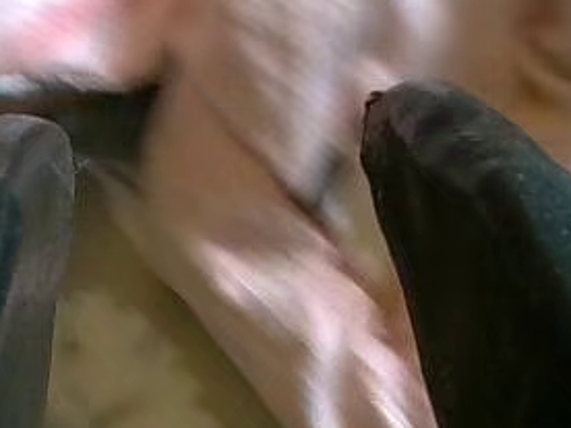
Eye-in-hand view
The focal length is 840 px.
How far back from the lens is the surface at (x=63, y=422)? The camera is 0.285 metres from the surface at (x=63, y=422).
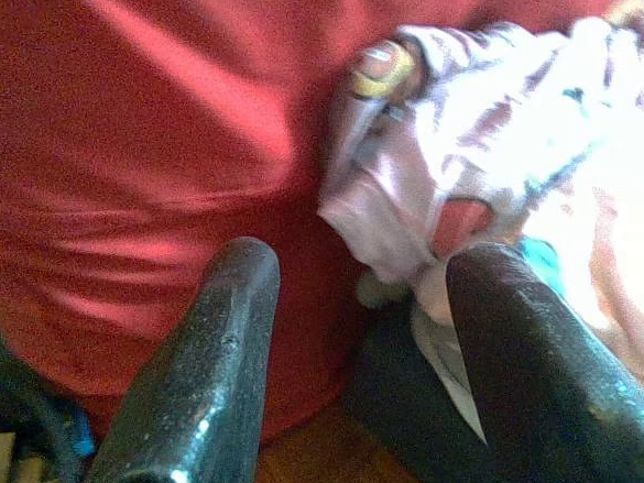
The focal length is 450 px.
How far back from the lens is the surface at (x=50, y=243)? The camera is 0.272 metres from the surface at (x=50, y=243).
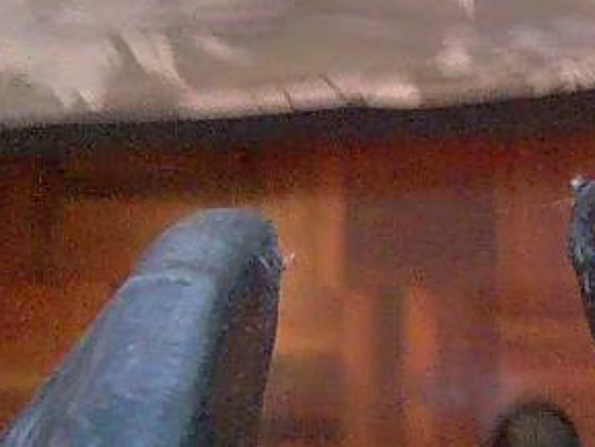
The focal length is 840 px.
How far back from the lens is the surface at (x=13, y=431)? The camera is 0.065 metres from the surface at (x=13, y=431).
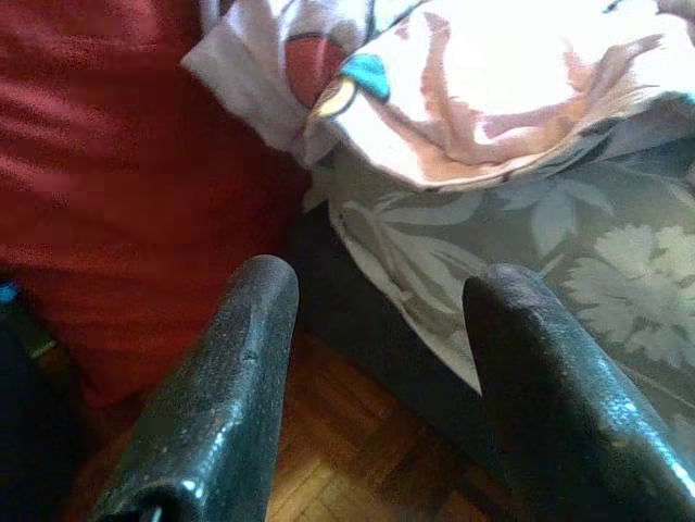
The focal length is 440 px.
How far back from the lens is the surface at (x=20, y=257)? The camera is 0.444 metres from the surface at (x=20, y=257).
